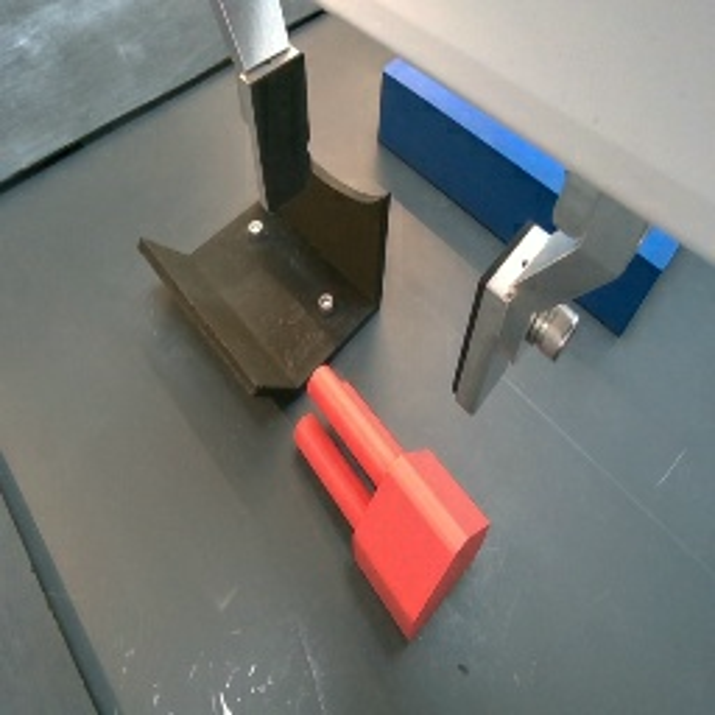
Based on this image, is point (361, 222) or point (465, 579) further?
point (361, 222)

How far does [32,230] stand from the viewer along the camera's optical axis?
0.331m

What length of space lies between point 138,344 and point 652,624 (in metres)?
0.318

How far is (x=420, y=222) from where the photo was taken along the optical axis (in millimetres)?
342

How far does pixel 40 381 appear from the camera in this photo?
273 millimetres

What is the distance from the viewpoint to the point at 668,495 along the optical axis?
247 millimetres

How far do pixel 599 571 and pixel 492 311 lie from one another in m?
0.175

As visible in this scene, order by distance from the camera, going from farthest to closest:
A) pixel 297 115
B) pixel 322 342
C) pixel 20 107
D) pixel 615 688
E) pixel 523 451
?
pixel 20 107 → pixel 322 342 → pixel 523 451 → pixel 615 688 → pixel 297 115

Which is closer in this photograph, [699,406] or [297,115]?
[297,115]

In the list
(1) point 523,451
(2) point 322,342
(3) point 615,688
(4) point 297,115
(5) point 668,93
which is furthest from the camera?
(2) point 322,342

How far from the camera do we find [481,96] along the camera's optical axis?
0.241ft

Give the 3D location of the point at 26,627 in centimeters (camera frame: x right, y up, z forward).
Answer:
(-14.7, -9.2, 19.6)

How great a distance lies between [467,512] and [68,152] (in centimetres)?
39.0

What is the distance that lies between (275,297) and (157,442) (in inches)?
3.98

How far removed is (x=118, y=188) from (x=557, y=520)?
1.201ft

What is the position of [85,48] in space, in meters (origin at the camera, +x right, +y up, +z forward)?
(-0.226, 0.199, 0.370)

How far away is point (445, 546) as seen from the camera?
181 mm

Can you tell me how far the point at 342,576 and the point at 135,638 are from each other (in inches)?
4.06

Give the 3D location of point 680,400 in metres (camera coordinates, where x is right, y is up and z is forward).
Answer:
(0.210, -0.021, 0.274)

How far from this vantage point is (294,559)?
228mm

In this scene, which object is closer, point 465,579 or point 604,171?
point 604,171

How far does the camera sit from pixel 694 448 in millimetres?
260

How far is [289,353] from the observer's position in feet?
0.908
